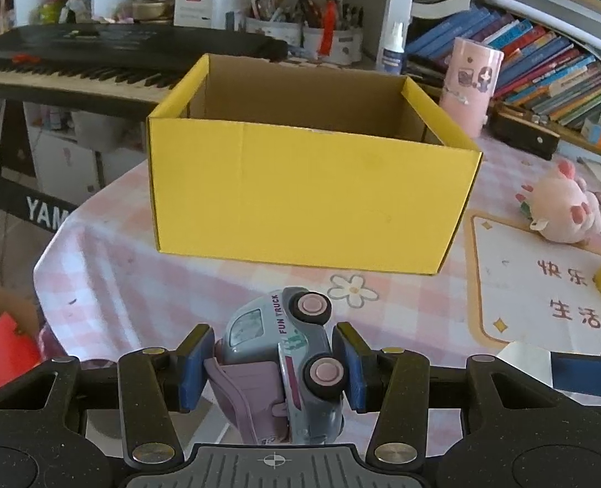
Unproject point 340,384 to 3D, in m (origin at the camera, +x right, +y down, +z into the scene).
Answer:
(0.012, 0.040, 0.113)

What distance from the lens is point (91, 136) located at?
1102 mm

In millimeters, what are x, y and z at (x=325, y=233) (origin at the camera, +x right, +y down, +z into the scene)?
(19, -8, 311)

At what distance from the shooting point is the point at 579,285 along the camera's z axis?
0.36 m

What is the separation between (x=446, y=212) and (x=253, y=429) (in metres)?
0.24

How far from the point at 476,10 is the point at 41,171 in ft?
4.75

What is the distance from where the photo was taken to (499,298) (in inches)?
12.98

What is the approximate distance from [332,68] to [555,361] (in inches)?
14.61

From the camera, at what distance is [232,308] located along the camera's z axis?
0.33 meters

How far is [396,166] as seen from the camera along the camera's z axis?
10.88 inches

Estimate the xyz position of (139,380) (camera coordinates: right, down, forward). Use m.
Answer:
(-0.035, 0.030, 0.083)

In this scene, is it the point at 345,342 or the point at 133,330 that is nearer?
the point at 345,342

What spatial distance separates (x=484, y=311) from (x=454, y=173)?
0.12 meters

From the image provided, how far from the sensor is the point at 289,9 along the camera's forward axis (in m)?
0.93

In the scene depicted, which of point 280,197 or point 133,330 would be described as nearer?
point 280,197

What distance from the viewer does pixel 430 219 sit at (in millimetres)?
307

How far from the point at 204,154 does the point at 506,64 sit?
2.373 ft

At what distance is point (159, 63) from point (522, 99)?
73.1 cm

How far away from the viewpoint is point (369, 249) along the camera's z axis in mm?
322

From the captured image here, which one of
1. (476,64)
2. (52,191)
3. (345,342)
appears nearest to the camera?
(345,342)

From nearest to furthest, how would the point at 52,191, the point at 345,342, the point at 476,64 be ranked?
the point at 345,342 → the point at 476,64 → the point at 52,191

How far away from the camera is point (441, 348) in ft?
0.92
